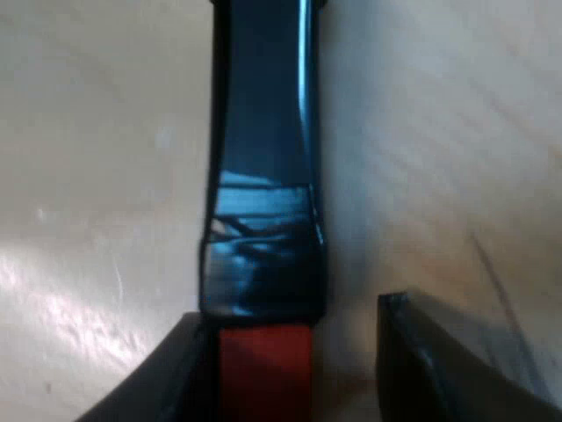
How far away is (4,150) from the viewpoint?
13.7 centimetres

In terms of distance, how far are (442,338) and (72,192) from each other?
94 millimetres

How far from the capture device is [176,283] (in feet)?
0.429

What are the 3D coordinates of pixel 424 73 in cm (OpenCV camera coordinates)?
(3.4, -3.7, 13.7)

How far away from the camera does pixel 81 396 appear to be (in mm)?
128

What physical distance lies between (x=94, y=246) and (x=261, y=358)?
2.04 inches

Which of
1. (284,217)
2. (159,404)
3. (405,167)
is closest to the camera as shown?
(159,404)

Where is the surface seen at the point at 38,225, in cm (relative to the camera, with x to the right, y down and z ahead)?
(-6.2, 0.1, 13.4)

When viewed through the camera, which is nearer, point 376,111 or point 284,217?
point 284,217

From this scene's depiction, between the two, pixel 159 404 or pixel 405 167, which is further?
pixel 405 167

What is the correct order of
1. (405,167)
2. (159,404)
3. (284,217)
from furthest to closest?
1. (405,167)
2. (284,217)
3. (159,404)

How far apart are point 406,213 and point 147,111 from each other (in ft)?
0.231

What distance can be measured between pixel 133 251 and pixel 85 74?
4.8 centimetres

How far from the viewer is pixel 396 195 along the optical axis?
0.132m

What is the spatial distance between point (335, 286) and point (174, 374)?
2.01 inches

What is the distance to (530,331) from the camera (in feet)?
0.414

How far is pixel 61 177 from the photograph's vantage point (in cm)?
13.6

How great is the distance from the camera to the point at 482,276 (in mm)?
128

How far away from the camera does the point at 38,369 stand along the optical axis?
129 millimetres

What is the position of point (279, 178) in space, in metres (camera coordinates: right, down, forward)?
(-0.002, -0.009, 0.113)

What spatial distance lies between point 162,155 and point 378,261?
0.197 ft

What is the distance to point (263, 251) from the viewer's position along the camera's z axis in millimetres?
112

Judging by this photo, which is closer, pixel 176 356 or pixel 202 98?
pixel 176 356
